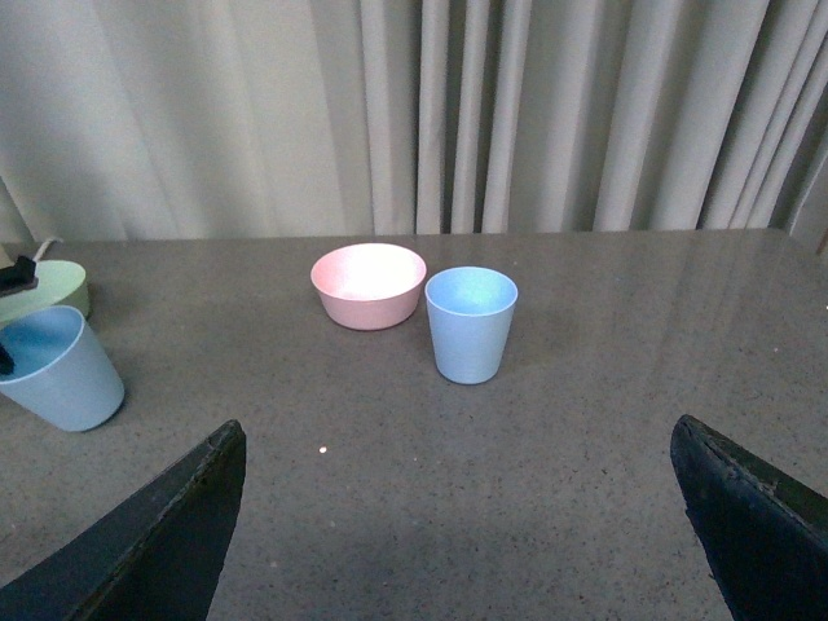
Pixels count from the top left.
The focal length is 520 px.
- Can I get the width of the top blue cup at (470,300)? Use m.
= 0.065
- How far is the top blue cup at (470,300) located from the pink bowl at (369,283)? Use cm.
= 16.4
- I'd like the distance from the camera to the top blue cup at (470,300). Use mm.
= 469
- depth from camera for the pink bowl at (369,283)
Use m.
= 0.595
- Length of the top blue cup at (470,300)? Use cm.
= 10.3
